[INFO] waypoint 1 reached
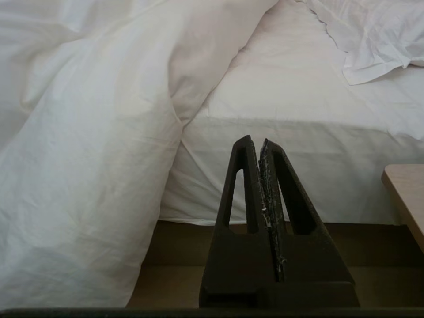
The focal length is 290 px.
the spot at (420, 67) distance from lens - 53cm
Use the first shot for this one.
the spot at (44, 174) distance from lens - 40cm
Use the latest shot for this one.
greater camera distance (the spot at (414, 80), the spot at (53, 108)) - The spot at (414, 80)
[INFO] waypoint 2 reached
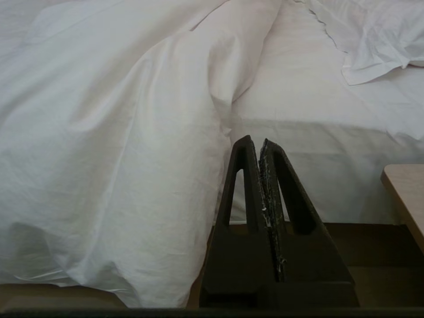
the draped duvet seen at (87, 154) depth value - 41cm
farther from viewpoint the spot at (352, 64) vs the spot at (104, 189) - The spot at (352, 64)
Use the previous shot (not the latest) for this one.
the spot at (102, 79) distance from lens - 43cm
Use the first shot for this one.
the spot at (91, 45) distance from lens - 45cm
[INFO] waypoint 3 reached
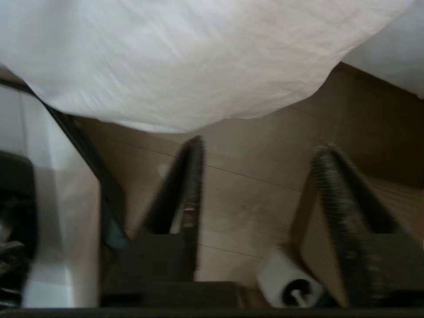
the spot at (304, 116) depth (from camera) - 71cm
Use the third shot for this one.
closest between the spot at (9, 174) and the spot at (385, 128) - The spot at (9, 174)
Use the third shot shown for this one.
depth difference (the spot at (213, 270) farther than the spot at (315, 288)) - 13cm
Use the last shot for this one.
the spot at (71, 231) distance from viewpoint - 48cm
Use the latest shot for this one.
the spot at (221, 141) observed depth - 71cm
